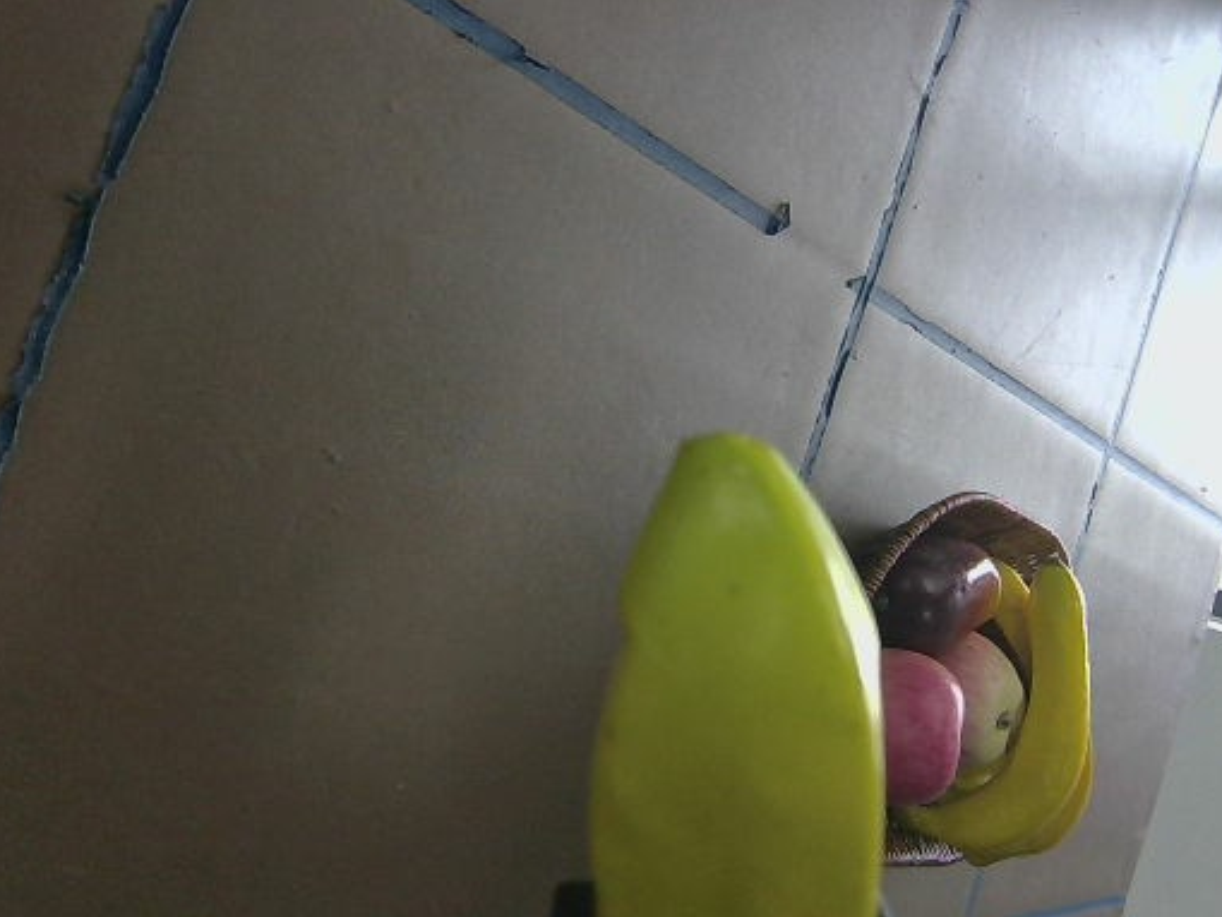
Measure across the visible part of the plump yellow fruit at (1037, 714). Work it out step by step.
Actual size ≈ 14.9 cm
Opposite edges: (961, 851), (1085, 631)
Size in the image = sqrt((1085 - 961)^2 + (851 - 631)^2) = 253 px
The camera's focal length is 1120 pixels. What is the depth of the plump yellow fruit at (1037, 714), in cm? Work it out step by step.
Depth = focal length * actual size / size in the image = 1120 * 14.9 / 253 = 66.0 cm
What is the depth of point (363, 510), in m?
0.416
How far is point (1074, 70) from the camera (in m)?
0.753
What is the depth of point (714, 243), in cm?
52.7
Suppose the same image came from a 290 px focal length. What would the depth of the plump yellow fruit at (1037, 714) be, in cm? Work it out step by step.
Depth = focal length * actual size / size in the image = 290 * 14.9 / 253 = 17.1 cm
